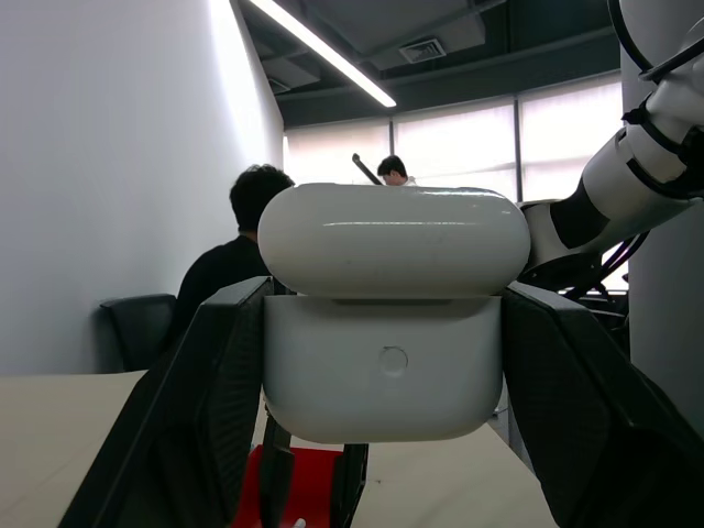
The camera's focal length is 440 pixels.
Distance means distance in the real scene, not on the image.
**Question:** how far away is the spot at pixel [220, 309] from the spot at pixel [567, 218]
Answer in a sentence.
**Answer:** The spot at pixel [567, 218] and the spot at pixel [220, 309] sit about 0.327 m from each other.

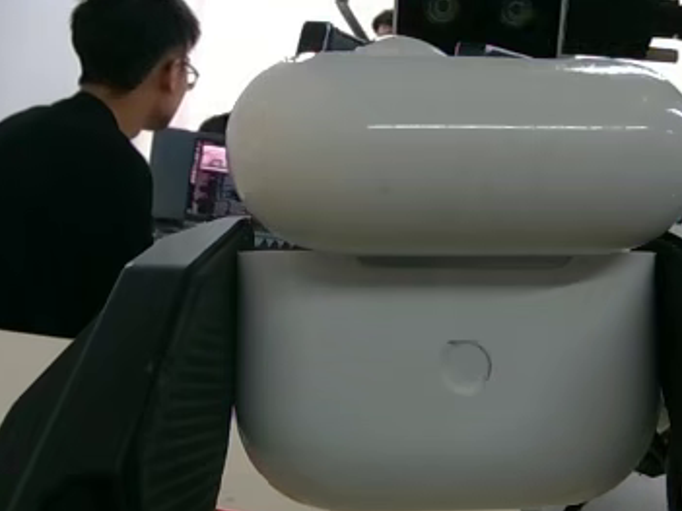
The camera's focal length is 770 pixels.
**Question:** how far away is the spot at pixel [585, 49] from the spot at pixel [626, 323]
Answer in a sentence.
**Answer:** The spot at pixel [626, 323] and the spot at pixel [585, 49] sit about 0.124 m from each other.

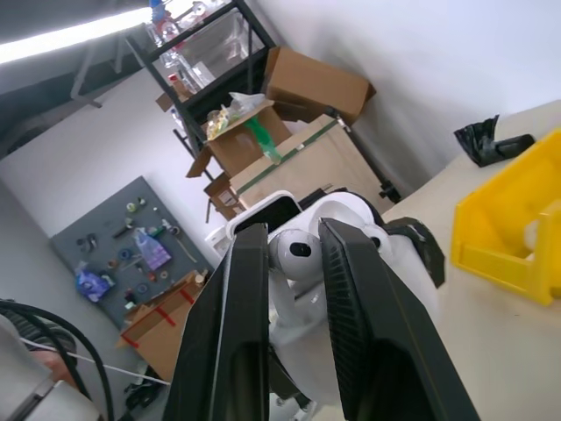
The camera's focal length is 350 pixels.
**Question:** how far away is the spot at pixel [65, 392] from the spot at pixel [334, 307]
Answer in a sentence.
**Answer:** The spot at pixel [334, 307] and the spot at pixel [65, 392] sit about 0.292 m from each other.

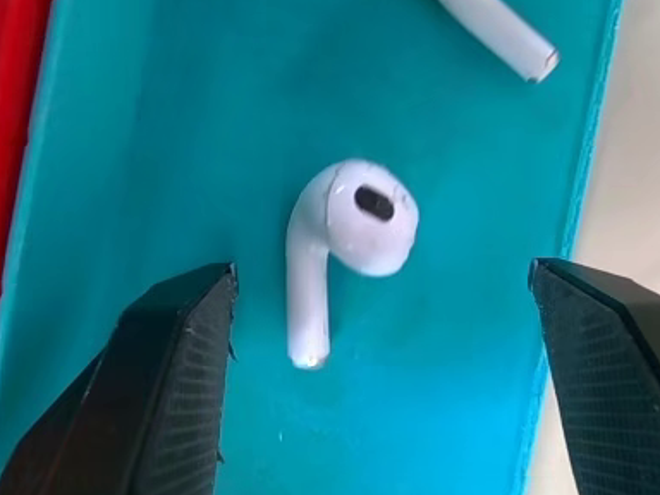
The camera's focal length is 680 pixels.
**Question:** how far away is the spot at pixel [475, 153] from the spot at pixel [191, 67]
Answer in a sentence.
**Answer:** The spot at pixel [191, 67] and the spot at pixel [475, 153] sit about 0.055 m from each other.

